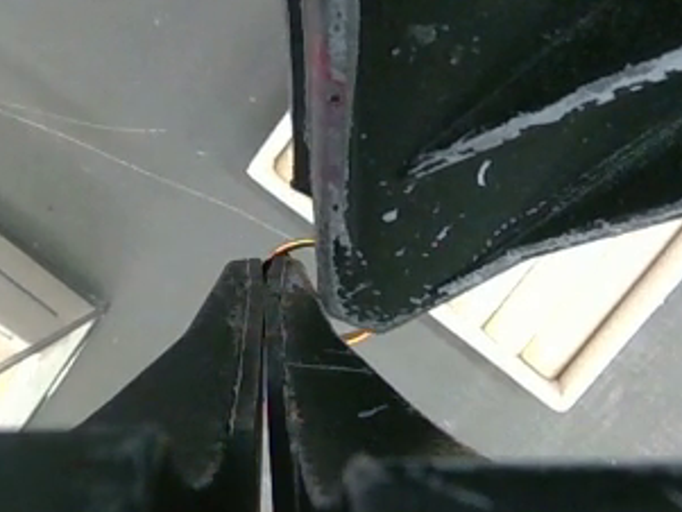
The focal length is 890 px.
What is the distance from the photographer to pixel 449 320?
0.303 metres

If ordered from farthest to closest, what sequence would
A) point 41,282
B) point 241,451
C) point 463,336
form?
point 41,282
point 463,336
point 241,451

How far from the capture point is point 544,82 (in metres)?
0.092

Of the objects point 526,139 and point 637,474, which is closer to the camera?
point 637,474

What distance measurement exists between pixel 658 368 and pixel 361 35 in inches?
10.68

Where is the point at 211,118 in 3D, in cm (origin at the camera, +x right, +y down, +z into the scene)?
(-4.9, -5.2, 33.0)

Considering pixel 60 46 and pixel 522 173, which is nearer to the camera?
pixel 522 173

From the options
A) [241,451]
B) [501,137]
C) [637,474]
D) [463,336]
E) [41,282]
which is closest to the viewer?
[637,474]

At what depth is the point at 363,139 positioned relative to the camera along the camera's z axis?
9.6cm

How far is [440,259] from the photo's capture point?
0.115m

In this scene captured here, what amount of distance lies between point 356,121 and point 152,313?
0.866 feet

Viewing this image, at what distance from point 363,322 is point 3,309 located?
0.654 feet

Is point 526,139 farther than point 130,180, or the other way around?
point 130,180

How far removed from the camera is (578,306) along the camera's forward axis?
310 mm

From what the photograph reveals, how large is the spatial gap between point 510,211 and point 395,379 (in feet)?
0.765

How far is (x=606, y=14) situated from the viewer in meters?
0.087

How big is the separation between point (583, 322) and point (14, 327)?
18.9 centimetres

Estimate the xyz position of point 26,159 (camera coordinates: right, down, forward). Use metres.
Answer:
(-0.125, -0.038, 0.340)

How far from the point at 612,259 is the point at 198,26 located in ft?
0.556

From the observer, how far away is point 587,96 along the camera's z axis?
0.302 feet

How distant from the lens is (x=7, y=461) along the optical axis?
0.034 m

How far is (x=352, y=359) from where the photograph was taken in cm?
10.1

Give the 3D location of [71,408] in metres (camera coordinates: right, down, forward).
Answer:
(-0.108, 0.061, 0.354)
